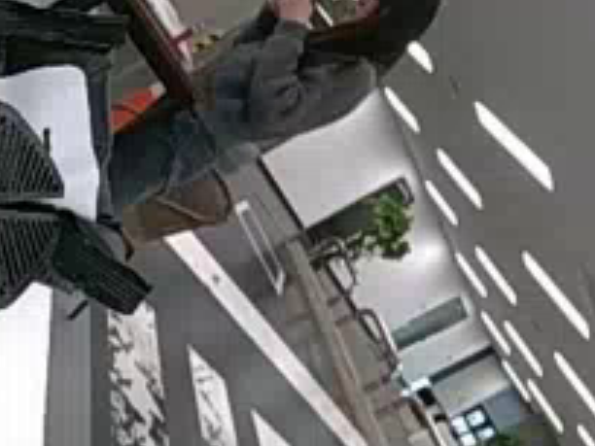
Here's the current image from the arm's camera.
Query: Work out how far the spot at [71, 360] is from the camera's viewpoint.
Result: 7.3 feet
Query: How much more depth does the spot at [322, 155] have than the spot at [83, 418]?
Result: 20.3 feet
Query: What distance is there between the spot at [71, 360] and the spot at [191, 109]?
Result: 3.9 feet
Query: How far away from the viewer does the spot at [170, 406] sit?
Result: 9.3 feet
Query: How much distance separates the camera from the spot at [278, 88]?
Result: 5.2 feet
